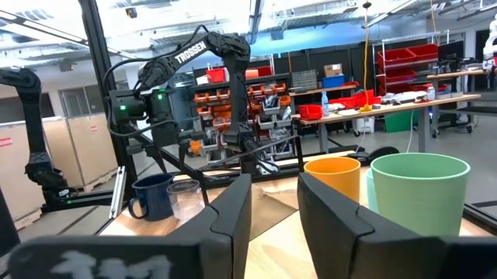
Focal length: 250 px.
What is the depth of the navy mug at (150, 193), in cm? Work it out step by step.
True size: about 10.9 cm
Opposite edges: (150, 220), (151, 176)
Apparent size = sqrt((151 - 150)^2 + (220 - 176)^2) = 44 px
Depth = focal length * true size / apparent size = 250 * 10.9 / 44 = 61.9 cm
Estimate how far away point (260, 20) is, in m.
4.696
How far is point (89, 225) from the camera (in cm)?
265.8
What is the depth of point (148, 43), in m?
5.047
